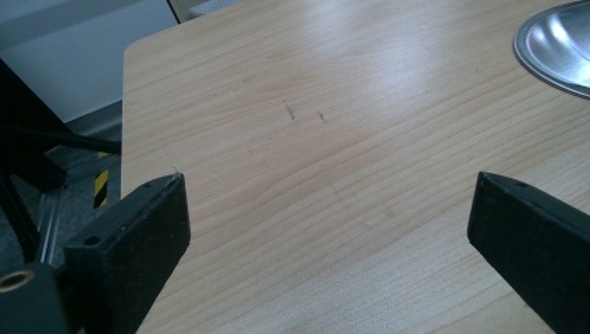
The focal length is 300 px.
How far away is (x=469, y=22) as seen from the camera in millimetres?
285

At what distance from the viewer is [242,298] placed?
0.540ft

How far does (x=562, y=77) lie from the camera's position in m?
0.214

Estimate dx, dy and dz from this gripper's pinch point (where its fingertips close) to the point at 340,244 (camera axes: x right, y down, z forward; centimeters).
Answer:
(1.6, 3.7, 5.9)

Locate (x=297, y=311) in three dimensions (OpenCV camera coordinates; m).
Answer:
(0.001, 0.074, 0.155)

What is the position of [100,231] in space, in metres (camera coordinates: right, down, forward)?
(-0.041, 0.014, 0.064)

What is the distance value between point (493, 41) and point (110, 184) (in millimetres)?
1211

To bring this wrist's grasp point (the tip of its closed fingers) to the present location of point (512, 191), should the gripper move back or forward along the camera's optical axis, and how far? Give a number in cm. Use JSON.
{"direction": "back", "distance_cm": 3.7}

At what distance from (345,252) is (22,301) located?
0.466ft

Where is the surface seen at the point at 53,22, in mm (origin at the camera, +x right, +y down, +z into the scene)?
(-874, -522, 1085)

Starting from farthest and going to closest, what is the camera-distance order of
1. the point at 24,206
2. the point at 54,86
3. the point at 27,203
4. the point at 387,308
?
1. the point at 54,86
2. the point at 27,203
3. the point at 24,206
4. the point at 387,308

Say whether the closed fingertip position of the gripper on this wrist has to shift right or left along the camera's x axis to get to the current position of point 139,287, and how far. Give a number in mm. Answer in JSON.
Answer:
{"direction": "left", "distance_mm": 47}

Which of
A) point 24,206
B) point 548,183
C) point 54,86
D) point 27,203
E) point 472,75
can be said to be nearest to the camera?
point 548,183

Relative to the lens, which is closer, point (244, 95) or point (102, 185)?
point (244, 95)

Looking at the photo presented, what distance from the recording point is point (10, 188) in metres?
0.947

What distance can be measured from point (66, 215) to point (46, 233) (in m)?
0.081

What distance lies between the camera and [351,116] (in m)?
0.238

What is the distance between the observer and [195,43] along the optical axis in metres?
0.378

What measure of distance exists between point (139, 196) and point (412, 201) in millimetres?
151

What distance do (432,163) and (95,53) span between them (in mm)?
1409

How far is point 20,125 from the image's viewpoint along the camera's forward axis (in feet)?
3.351

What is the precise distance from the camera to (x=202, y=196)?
0.216 m

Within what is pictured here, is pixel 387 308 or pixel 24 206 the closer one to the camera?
pixel 387 308

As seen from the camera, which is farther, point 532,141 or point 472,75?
point 472,75

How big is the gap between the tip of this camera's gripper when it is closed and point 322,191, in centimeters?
8.6

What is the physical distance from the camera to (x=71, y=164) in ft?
4.002

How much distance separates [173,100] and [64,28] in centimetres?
117.3
